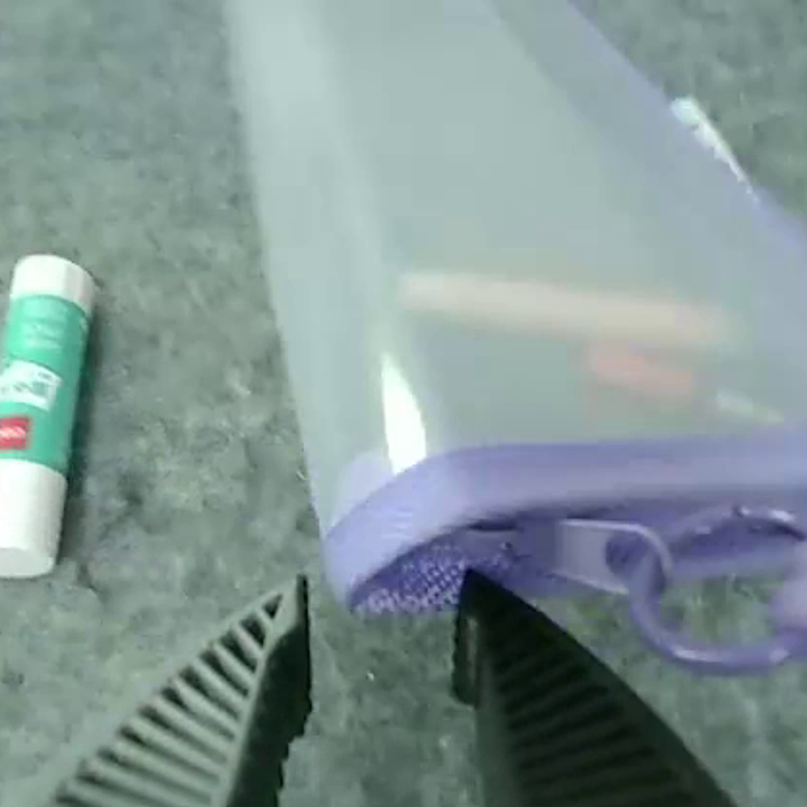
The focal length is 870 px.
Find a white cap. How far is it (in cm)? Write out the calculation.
Location: (14, 517)
Edge pixels: (4, 577), (21, 460)
Size in pixels = sqrt((21 - 4)^2 + (577 - 460)^2) = 118 px
Real size: about 2.7 cm
Distance = focal length * real size / size in pixels = 870 * 2.7 / 118 = 19.9 cm
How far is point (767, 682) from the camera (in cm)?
18.0
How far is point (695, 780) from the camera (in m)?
0.084
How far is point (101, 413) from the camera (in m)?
0.222
